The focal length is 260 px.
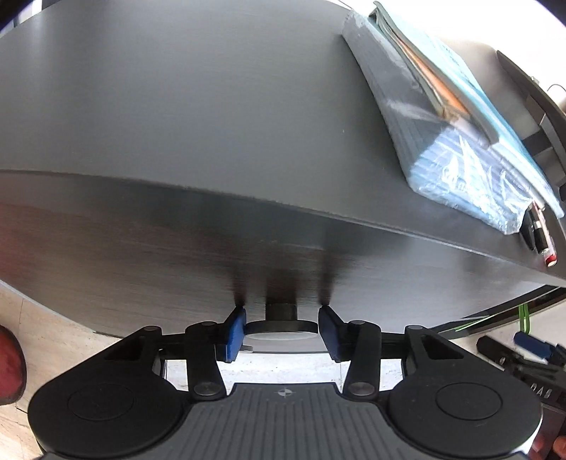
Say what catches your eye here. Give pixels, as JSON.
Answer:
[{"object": "round dark knob", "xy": [280, 320]}]

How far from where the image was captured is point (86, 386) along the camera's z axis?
4.8cm

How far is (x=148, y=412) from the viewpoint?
0.152 feet

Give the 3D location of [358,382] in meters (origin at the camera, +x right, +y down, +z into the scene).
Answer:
(0.020, 0.036, 0.063)

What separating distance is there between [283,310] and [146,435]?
0.098 metres

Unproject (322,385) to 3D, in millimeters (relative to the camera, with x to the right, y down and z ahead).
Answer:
(10, 35, 61)

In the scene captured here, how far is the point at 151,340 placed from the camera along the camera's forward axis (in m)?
0.081

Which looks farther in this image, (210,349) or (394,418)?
(210,349)

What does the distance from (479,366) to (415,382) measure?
0.079ft

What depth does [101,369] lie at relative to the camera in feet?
0.189

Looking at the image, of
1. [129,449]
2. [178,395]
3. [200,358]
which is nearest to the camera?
[129,449]

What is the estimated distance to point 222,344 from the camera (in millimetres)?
98

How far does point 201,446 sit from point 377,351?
60 mm

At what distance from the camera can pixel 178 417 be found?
4.7 centimetres

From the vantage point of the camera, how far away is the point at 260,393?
0.191 feet

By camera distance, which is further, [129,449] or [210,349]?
[210,349]

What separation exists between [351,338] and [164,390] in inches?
2.91

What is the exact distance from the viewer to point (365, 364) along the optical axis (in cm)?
7.1
